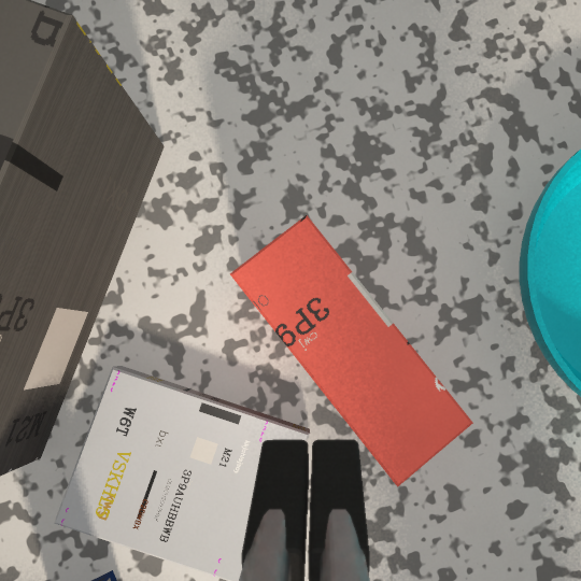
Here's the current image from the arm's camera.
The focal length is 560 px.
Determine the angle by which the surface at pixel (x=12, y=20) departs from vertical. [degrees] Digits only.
90
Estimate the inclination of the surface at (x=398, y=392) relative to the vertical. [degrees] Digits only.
90
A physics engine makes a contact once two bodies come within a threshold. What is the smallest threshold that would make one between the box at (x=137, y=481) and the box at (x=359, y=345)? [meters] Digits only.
0.014
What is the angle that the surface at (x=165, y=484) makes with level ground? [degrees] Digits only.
0
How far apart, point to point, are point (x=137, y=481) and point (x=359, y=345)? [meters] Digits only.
0.097
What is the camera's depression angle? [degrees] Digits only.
85
